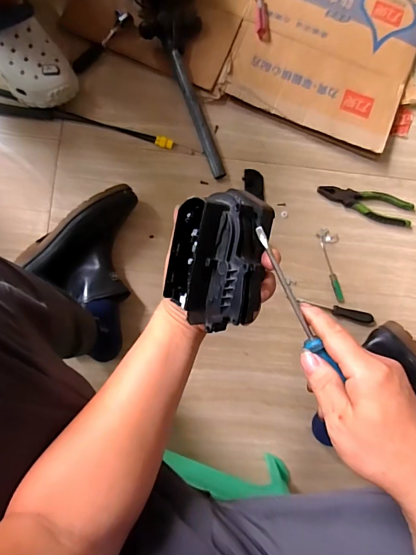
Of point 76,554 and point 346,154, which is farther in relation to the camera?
point 346,154

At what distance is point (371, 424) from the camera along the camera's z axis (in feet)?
0.840

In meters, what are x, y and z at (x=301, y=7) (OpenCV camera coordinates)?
(0.198, -0.568, 0.773)

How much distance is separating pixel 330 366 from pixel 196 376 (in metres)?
0.470

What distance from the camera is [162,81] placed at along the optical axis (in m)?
0.748

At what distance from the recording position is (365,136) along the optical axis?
0.744 m

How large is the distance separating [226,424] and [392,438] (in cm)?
51.3

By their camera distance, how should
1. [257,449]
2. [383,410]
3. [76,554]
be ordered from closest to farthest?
[383,410] < [76,554] < [257,449]

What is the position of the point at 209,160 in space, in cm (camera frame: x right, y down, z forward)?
(0.3, -23.2, 74.4)

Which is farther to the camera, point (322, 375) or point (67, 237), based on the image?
point (67, 237)

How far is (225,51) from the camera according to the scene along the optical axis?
0.760 metres

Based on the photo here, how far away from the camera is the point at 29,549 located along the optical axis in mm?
264

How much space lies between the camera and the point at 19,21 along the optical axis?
0.687 meters

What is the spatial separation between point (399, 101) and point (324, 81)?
161mm

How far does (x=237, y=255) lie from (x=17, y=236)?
22.36 inches

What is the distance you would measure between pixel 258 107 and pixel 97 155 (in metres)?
0.337

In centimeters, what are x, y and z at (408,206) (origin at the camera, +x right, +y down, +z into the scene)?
(41.5, -14.6, 75.9)

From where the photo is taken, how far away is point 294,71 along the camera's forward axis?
76.4cm

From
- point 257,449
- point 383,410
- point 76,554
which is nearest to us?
point 383,410

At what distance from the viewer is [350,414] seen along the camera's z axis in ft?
0.871

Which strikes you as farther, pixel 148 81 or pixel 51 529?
pixel 148 81

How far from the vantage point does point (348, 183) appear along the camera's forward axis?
2.524ft

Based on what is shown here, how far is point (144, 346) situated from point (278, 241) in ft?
1.489
